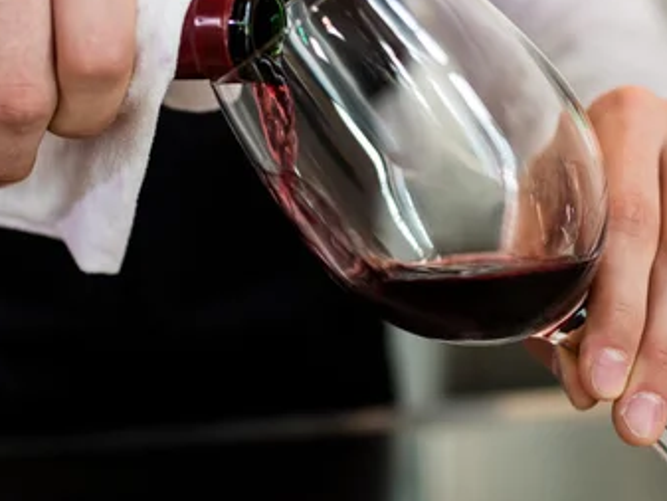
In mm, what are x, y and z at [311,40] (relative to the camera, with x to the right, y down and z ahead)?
(-8, -73, 413)

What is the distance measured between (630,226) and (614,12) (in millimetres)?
309

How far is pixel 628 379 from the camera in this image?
0.48 meters

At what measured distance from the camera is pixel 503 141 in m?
0.43

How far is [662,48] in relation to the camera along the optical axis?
29.4 inches

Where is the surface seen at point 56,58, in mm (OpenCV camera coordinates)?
(-90, -62, 382)

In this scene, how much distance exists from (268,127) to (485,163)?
8cm

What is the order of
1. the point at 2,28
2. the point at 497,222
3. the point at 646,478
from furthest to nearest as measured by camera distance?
the point at 646,478 → the point at 497,222 → the point at 2,28

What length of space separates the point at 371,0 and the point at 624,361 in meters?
0.18

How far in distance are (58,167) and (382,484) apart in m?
0.33

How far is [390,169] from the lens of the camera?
1.40 ft

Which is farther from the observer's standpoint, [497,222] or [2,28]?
[497,222]

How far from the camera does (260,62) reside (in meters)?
0.41

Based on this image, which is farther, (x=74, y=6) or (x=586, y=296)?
(x=586, y=296)

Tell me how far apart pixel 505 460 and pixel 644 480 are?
0.40 feet

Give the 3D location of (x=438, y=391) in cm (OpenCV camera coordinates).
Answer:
(19, 25, 213)

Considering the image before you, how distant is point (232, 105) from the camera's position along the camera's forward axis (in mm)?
420

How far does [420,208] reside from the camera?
1.41ft

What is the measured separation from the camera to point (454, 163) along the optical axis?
1.41 ft

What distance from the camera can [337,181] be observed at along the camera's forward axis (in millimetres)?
428

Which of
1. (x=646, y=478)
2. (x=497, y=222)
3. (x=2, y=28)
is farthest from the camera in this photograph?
(x=646, y=478)

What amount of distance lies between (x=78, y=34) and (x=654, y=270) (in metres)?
0.27

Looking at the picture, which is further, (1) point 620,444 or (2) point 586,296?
(1) point 620,444
